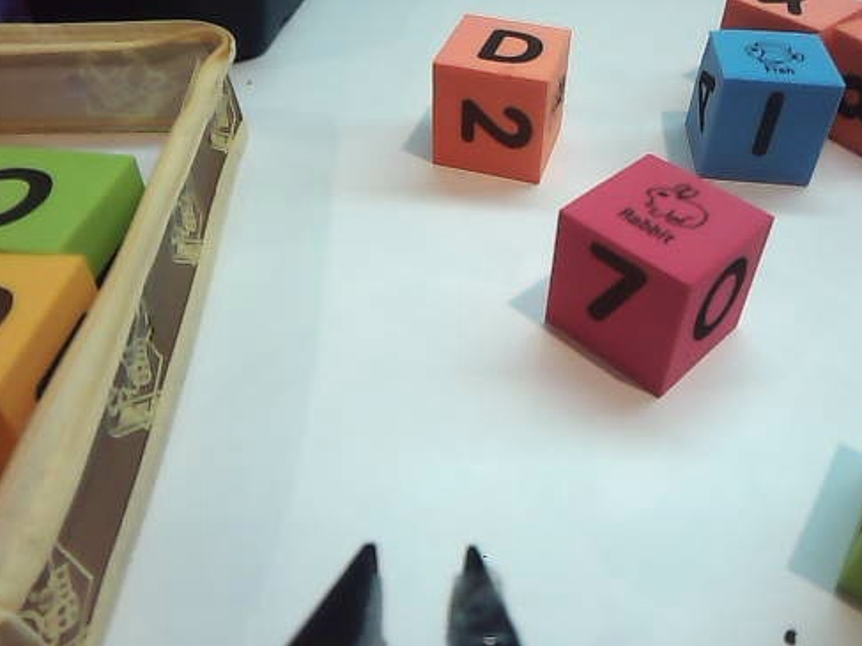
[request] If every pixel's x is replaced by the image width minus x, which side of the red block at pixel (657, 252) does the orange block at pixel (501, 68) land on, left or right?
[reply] right
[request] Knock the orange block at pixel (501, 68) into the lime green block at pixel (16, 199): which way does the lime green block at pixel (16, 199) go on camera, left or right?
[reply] left
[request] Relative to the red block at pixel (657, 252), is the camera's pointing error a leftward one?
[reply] yes
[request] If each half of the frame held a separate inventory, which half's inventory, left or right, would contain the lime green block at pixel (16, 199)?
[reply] left
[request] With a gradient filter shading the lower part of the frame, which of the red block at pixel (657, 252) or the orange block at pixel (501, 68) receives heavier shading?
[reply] the red block
